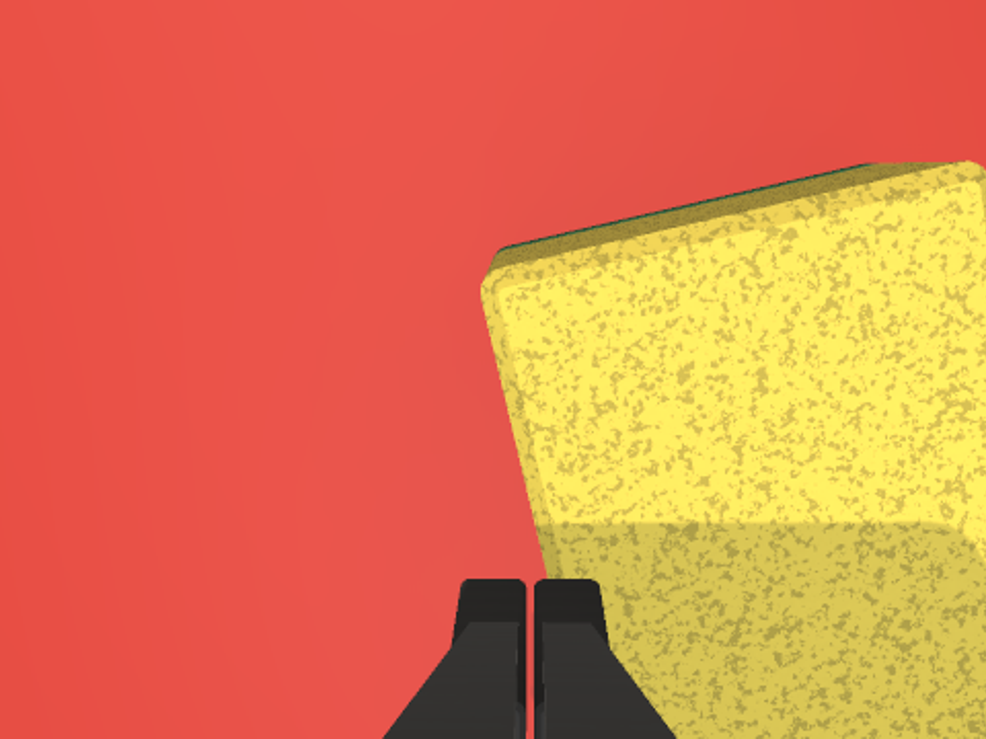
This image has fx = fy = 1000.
The sideways and vertical offset from the gripper's axis to the sponge is 2.9 cm to the right and 2.0 cm up.
Point (x=765, y=411) is at a depth of 10.9 cm.
Relative to where the gripper currently aims, point (x=765, y=411) lies 2.5 cm to the right and 2.5 cm up.
Moving straight along its axis, the tool tip reaches the level of the sponge after 0.5 cm.
